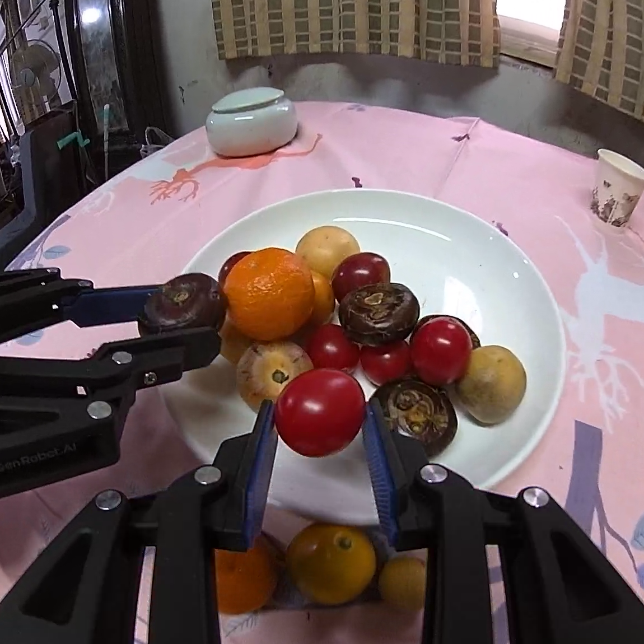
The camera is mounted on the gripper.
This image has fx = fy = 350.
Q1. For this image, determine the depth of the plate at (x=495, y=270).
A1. 9.0 inches.

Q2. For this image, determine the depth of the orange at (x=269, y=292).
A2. 6.2 inches.

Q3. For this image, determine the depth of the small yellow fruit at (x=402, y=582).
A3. 4.4 inches.

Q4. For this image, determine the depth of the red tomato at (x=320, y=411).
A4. 4.2 inches.

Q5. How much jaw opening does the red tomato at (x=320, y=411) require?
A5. 1.2 inches.

